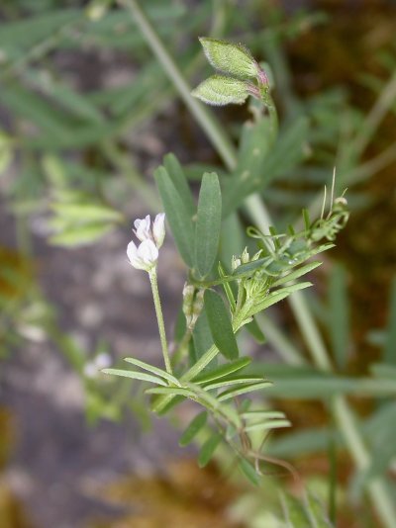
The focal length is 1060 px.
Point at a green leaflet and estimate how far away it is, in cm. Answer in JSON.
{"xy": [208, 223], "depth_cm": 13.2}
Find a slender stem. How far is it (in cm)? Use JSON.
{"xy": [159, 318], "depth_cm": 11.6}
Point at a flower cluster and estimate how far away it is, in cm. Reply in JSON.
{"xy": [147, 242], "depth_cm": 12.1}
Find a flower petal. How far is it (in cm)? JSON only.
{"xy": [159, 228], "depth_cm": 12.3}
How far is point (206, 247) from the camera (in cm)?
13.3
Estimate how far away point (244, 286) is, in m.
0.120
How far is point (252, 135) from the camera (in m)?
0.169
